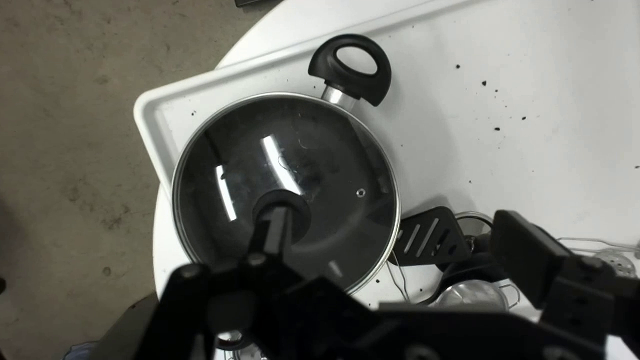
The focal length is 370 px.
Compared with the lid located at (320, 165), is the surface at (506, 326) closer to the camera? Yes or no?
Yes

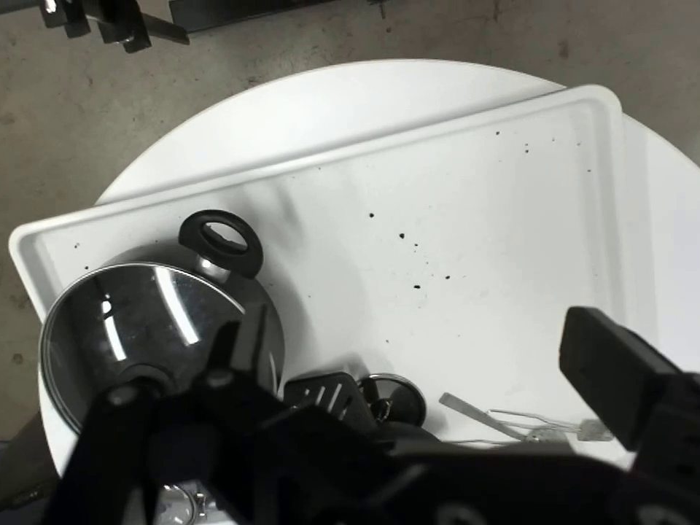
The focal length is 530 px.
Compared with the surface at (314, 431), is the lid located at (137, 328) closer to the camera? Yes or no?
No

